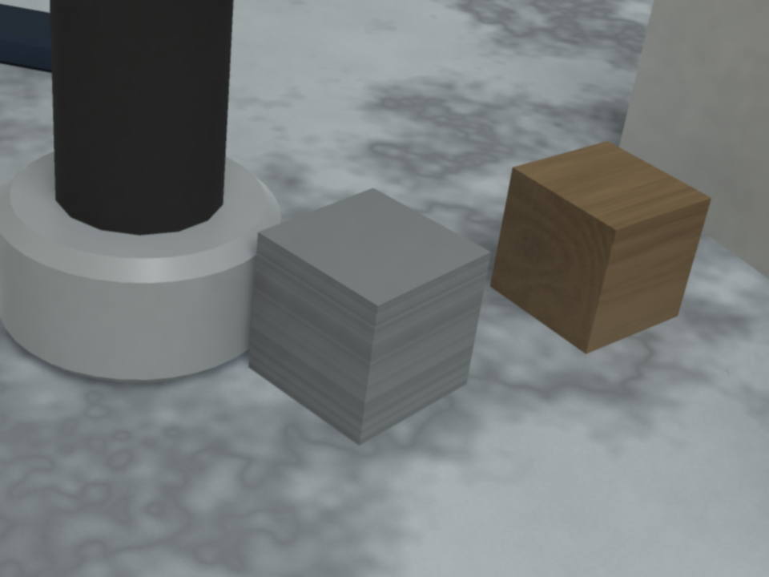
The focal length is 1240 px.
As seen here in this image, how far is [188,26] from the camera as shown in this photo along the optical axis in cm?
26.6

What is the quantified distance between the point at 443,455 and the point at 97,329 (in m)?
0.09

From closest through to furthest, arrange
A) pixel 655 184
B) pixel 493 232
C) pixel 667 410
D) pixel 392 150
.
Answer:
1. pixel 667 410
2. pixel 655 184
3. pixel 493 232
4. pixel 392 150

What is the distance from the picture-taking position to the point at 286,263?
285 millimetres

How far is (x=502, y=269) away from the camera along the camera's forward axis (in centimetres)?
34.9

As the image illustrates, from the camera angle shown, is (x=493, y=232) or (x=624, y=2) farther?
(x=624, y=2)

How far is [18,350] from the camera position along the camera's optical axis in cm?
30.4

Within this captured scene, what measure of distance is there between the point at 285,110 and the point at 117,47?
17.8 centimetres

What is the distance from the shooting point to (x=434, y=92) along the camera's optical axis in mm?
471

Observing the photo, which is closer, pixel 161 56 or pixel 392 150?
pixel 161 56

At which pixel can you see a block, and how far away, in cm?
(365, 312), 27.1 cm

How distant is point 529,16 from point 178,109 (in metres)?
0.31

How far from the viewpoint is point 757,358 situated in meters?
0.34

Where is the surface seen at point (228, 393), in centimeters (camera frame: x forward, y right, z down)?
(29.9, -3.7, 2.5)

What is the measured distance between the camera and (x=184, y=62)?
0.27 metres

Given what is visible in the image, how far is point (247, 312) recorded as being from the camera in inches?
11.88

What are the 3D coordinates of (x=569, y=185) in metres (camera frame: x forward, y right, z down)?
(0.330, 0.049, -0.027)

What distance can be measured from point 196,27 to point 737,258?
7.75 inches
